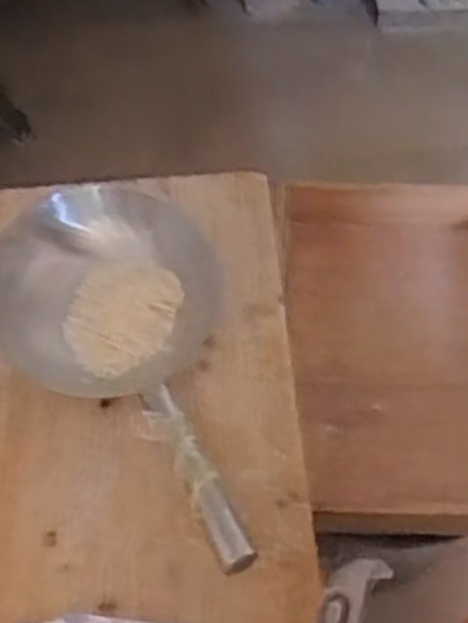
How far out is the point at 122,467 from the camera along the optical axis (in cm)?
82.1

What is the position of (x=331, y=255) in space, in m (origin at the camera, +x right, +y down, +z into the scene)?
(0.152, -0.085, 1.196)

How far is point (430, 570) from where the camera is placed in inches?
51.04

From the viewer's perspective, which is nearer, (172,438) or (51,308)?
(172,438)

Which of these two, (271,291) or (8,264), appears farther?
(271,291)

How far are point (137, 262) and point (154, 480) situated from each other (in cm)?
25.2

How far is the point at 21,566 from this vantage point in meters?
0.780

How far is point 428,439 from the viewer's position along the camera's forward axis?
1.071 meters

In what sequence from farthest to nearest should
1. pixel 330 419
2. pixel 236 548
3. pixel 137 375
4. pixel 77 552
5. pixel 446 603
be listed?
pixel 446 603
pixel 330 419
pixel 137 375
pixel 77 552
pixel 236 548

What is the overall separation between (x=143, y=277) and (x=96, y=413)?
0.541 ft

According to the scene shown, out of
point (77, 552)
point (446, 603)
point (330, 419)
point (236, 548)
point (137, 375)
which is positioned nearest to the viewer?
point (236, 548)

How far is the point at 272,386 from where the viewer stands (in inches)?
33.83

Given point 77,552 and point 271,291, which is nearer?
point 77,552

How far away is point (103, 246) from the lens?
0.892 meters

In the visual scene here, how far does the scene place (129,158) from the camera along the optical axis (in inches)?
84.14

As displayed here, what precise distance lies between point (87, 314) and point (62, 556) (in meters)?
0.260

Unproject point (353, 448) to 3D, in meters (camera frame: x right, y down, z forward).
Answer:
(0.166, 0.189, 1.068)

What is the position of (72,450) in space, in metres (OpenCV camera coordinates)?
(-0.162, 0.143, 0.841)

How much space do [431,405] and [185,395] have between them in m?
0.410

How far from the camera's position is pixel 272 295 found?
0.938 metres

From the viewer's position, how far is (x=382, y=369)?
1.121 metres

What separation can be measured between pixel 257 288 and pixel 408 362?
0.305 metres

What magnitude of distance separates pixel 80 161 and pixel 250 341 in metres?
1.379
